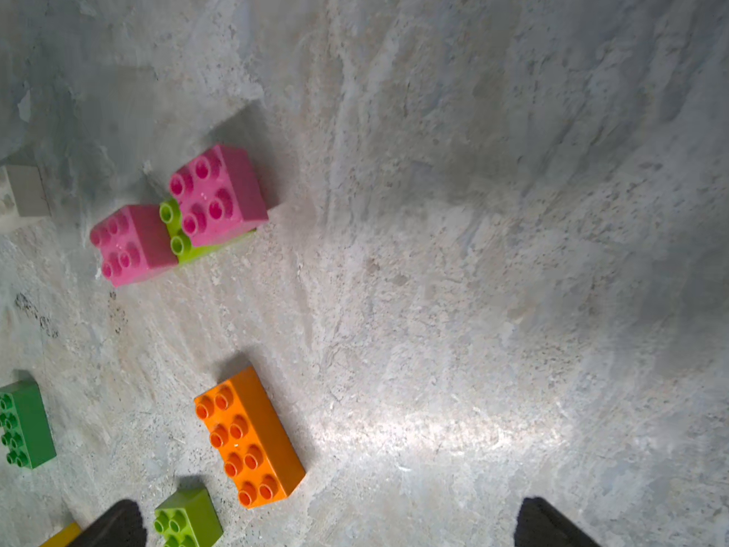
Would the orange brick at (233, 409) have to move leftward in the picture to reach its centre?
no
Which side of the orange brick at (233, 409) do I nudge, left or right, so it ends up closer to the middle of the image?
left
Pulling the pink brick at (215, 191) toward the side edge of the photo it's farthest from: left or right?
right
